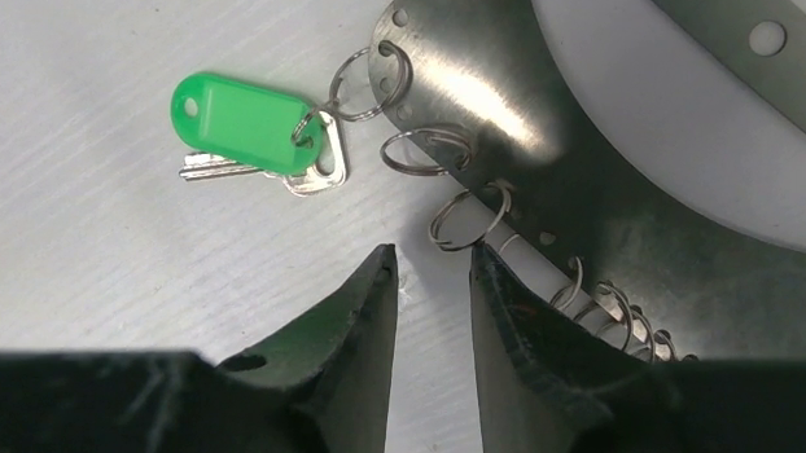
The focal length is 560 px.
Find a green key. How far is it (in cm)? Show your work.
Location: (236, 119)
Edge pixels: (236, 159), (256, 87)
Size in the image = √((256 − 236)² + (159 − 87)²) = 75 px
Real size ≈ 2.1 cm
Distance = focal length × real size / size in the image = 560 × 2.1 / 75 = 15.7 cm
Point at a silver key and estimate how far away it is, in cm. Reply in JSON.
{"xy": [205, 166], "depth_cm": 16.7}
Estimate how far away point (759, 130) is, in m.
0.136
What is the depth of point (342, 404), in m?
0.063
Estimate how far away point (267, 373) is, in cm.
6.8
